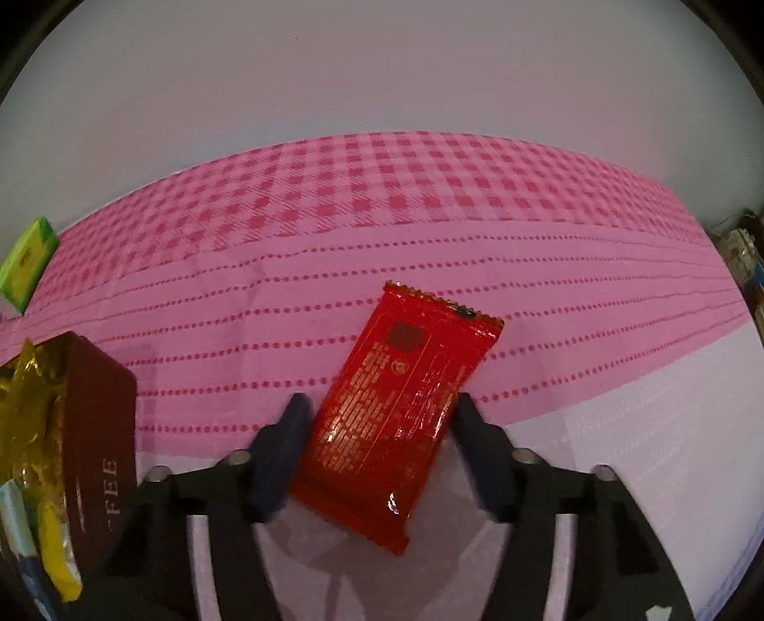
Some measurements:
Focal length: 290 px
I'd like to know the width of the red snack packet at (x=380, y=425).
4.8 centimetres
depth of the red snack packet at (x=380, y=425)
10.5 centimetres
